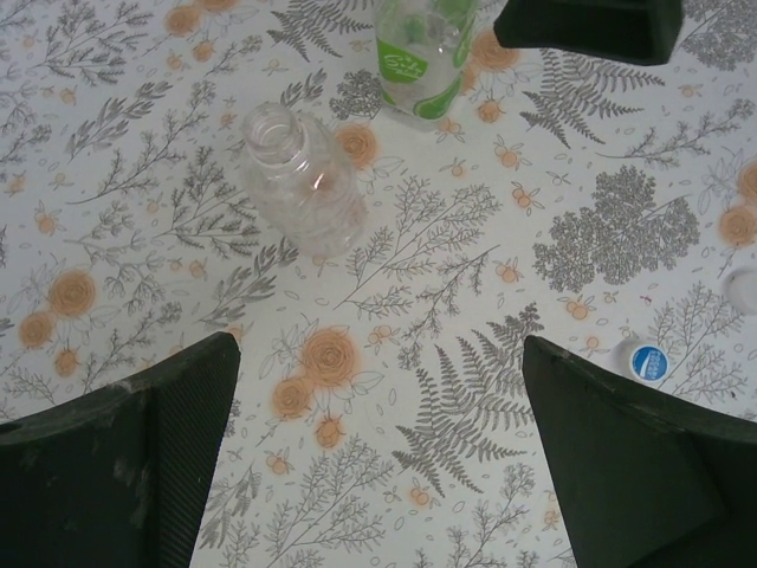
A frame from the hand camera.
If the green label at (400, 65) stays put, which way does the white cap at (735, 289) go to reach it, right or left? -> left
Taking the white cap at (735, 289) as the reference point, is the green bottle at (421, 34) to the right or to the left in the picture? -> left
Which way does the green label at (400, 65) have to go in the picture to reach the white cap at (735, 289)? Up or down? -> down
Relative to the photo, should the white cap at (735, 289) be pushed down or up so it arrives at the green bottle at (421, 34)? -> up
